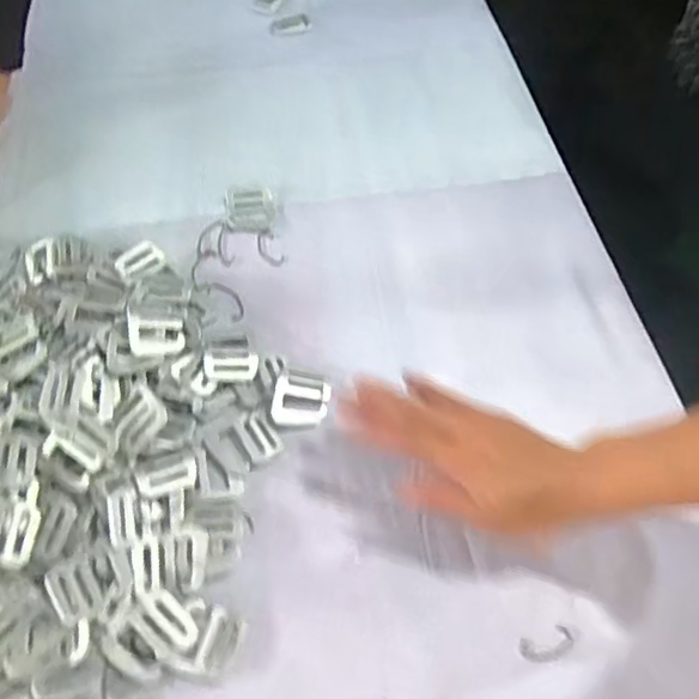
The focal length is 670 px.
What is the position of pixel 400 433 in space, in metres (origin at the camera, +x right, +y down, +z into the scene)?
(0.031, 0.051, 0.404)

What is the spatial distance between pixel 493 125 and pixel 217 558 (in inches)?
18.07

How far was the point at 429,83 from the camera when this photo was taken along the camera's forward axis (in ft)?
2.184

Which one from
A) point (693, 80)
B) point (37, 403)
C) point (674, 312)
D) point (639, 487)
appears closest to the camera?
point (639, 487)

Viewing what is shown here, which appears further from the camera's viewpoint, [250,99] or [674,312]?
[674,312]

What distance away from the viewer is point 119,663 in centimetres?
38.0

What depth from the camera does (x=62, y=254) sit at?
0.529 meters

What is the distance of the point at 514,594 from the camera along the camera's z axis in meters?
0.411

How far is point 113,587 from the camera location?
1.300ft

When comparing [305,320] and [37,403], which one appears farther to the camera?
[305,320]

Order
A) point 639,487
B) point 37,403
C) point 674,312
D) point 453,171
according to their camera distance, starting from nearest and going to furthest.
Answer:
1. point 639,487
2. point 37,403
3. point 453,171
4. point 674,312

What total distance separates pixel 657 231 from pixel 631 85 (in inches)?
13.70

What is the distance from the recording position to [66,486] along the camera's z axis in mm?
426

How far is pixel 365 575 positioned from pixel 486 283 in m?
0.251

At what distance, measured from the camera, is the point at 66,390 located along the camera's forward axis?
1.505ft

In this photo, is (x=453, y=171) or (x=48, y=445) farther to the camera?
(x=453, y=171)

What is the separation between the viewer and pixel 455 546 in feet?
1.390

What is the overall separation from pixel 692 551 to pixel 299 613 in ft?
0.813

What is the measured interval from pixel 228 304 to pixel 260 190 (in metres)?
0.123

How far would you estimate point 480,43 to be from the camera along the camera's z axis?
2.280 feet

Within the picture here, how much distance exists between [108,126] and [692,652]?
2.008ft

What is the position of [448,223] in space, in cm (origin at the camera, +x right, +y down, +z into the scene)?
(8.4, -10.8, 56.8)

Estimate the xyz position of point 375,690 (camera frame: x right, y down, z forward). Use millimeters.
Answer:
(15, 196, 384)
